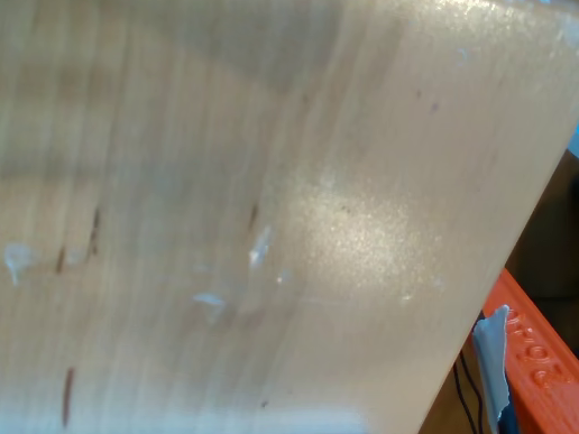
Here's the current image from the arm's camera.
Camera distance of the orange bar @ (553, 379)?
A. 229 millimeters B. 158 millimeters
A.
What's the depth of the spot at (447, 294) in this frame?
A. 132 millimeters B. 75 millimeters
A.
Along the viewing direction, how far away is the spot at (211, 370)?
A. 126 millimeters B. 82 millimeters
A.
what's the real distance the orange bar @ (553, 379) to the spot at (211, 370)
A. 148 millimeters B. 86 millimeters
A.
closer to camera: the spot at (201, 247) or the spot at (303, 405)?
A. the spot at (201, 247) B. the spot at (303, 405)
A.
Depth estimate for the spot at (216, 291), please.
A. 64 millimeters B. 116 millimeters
B.
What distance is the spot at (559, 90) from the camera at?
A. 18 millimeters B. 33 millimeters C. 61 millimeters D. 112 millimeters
D.
